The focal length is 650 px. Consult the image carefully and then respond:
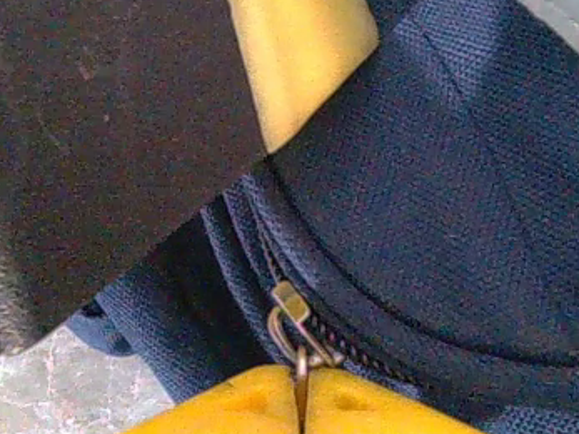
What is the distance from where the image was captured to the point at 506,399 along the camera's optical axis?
0.314 feet

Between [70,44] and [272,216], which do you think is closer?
[70,44]

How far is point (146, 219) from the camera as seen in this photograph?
0.239 ft

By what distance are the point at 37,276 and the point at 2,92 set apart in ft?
0.06

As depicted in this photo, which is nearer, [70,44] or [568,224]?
[70,44]

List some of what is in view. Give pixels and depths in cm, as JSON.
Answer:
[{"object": "backpack", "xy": [551, 196], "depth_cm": 8.9}]

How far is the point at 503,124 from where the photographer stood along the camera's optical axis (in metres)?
0.09

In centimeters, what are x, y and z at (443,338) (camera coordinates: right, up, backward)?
(2.3, -1.8, -10.0)

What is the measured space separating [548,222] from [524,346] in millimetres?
18

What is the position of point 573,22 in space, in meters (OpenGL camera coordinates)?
(0.038, 0.026, -0.084)

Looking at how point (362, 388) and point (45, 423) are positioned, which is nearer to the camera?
point (362, 388)

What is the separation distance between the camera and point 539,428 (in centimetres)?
9.7

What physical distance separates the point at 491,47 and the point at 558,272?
0.03 m

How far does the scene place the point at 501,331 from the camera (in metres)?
0.10

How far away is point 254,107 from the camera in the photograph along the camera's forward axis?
0.08m

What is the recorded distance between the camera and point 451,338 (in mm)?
99

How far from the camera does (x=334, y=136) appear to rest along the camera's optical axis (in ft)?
0.35
